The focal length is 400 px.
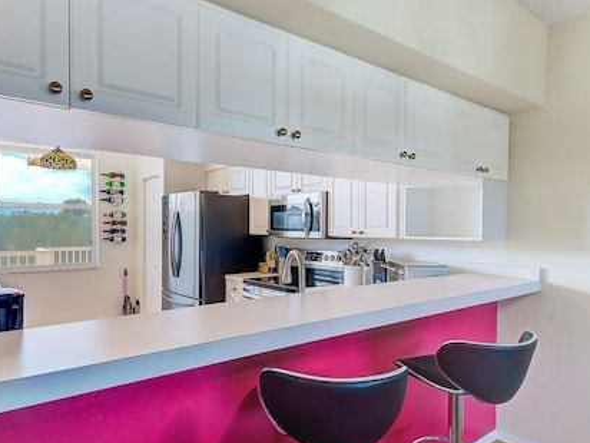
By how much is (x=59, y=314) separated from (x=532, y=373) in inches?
178

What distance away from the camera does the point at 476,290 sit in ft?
7.60

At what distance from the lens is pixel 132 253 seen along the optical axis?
499cm

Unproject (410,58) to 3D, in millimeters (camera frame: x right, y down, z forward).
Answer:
(499, -726, 1917)

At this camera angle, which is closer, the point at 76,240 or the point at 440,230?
the point at 440,230

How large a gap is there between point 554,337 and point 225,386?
2.34 meters

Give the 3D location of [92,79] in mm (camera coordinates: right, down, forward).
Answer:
(-575, -401, 1093)

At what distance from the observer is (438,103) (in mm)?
2330

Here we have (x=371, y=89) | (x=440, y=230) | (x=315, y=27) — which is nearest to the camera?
(x=315, y=27)

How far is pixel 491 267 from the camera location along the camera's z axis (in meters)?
2.99

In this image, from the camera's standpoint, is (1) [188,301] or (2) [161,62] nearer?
(2) [161,62]

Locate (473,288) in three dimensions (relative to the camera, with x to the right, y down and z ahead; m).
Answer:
(0.97, 0.38, 2.37)

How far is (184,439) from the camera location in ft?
4.22

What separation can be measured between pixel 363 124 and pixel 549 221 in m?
1.66

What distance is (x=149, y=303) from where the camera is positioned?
479 centimetres

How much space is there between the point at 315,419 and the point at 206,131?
3.18ft

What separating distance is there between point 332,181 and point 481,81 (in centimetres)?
145

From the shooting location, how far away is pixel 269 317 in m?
1.52

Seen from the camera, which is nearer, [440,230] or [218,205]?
[440,230]

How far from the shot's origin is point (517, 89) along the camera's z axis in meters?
2.56

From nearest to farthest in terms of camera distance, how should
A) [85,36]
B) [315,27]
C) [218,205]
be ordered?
[85,36] → [315,27] → [218,205]

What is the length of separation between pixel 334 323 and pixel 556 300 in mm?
1962

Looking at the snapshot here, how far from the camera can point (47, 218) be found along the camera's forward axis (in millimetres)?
4375
